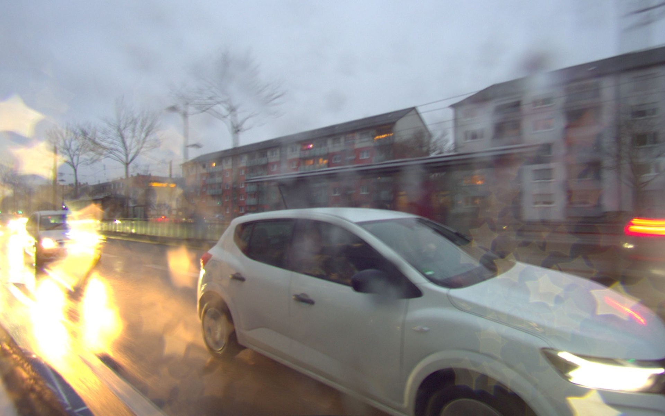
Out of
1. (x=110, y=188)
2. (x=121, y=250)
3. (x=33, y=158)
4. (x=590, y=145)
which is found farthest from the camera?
(x=110, y=188)

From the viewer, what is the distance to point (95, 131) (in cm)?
2128

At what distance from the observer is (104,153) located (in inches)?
859

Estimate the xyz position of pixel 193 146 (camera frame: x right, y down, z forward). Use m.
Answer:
(-6.58, -2.85, 16.94)

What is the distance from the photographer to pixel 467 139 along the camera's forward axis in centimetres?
4303

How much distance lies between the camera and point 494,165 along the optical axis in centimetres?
733

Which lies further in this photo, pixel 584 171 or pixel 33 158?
pixel 584 171

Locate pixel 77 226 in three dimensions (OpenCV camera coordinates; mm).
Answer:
(-9432, 726, 13045)

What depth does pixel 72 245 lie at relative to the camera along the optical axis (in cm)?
1110

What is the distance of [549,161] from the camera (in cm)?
812

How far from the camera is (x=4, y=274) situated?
916 centimetres

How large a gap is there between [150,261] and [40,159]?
2915cm

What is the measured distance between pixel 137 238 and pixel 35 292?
9025mm

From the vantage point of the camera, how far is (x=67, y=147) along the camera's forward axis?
32.2 metres

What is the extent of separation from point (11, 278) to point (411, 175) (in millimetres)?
10138

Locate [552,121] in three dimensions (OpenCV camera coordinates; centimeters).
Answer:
(2395, -877, 3674)

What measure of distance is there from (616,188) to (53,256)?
42.7 meters

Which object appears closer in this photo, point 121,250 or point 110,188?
point 121,250

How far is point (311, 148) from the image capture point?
5956cm

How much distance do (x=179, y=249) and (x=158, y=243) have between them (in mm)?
2756

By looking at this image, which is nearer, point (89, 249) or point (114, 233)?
point (89, 249)

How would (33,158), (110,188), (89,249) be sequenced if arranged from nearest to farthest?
(89,249) < (33,158) < (110,188)

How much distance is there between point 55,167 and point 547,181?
51.6m
